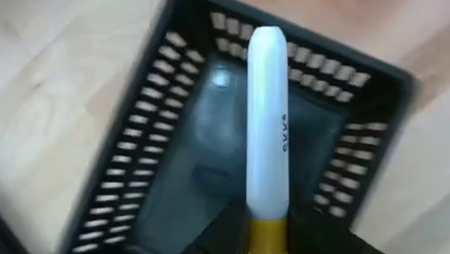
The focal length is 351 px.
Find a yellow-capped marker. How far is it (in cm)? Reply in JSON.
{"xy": [267, 143], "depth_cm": 9.7}
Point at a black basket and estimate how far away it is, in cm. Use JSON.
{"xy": [149, 163], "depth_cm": 19.4}
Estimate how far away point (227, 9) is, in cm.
15.5
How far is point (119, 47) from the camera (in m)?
0.210
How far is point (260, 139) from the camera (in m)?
0.098
